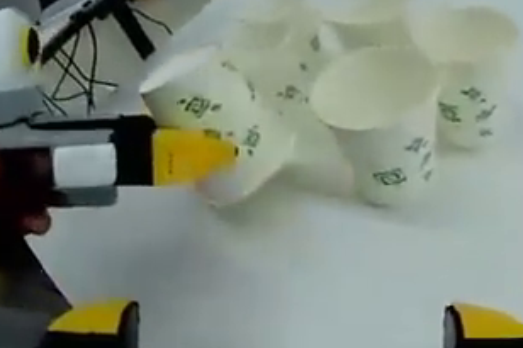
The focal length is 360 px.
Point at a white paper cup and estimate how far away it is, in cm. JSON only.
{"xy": [376, 94], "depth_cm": 19.7}
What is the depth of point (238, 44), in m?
0.31
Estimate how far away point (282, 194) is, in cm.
26.4
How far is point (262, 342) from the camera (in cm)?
18.4
